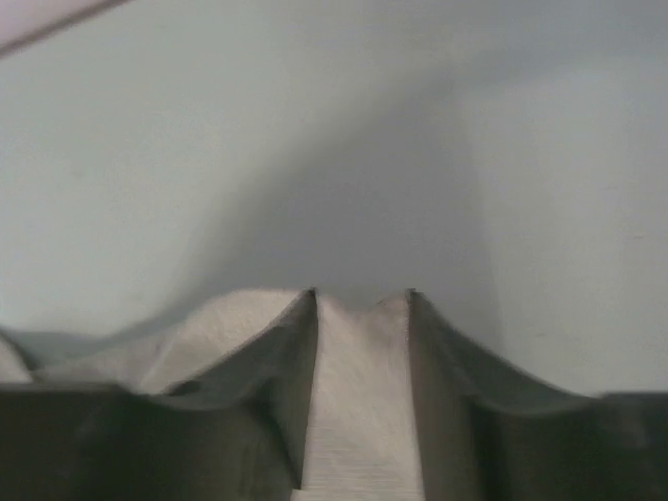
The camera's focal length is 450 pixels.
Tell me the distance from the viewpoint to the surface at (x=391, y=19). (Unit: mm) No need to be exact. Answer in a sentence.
Its depth is about 210 millimetres.

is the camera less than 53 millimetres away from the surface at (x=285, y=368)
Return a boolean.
false

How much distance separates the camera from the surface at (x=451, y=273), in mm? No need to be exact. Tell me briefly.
220 millimetres from the camera.

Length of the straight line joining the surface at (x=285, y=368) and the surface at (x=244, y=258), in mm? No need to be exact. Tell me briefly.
Close to 175 millimetres.

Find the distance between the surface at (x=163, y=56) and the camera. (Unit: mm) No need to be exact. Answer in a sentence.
I'd estimate 268 millimetres.

